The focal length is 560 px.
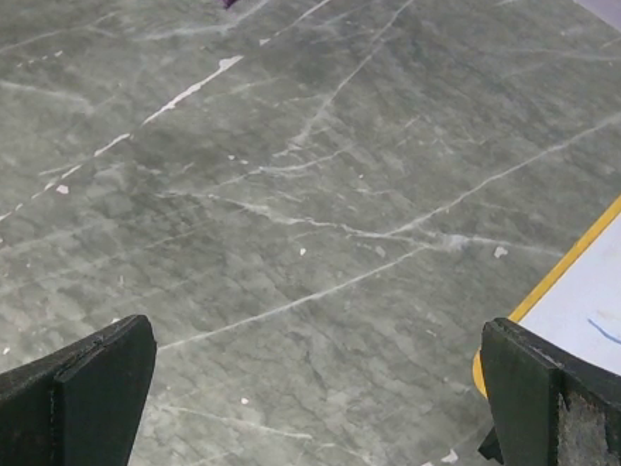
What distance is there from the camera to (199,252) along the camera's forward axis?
0.386 m

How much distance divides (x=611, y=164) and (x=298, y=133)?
0.812 ft

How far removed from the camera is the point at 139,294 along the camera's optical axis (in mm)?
372

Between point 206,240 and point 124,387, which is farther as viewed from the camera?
point 206,240

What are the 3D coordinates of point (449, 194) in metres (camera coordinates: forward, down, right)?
(0.412, -0.029, 0.104)

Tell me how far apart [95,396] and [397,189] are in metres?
0.326

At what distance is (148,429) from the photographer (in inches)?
13.13

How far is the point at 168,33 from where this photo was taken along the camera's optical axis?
474 millimetres

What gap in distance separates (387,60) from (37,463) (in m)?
0.434

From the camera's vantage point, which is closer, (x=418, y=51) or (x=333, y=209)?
(x=333, y=209)

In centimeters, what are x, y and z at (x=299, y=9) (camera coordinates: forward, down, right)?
(49.1, -19.4, -0.9)

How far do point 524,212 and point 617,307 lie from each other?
5.01 inches

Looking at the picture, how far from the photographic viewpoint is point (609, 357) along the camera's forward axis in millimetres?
292

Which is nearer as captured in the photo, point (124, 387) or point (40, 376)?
point (40, 376)

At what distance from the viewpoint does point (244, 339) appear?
0.360 meters

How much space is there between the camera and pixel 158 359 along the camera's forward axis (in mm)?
353

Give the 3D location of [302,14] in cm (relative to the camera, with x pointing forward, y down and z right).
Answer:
(48.8, -18.8, -0.6)

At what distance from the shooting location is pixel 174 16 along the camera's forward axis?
0.483 meters

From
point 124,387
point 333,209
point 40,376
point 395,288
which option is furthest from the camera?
point 333,209

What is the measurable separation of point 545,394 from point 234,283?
29.0 cm

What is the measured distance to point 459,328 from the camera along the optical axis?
1.200ft

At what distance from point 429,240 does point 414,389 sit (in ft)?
0.350

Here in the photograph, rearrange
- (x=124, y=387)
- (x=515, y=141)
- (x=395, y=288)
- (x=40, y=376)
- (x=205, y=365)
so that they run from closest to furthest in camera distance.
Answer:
(x=40, y=376) → (x=124, y=387) → (x=205, y=365) → (x=395, y=288) → (x=515, y=141)
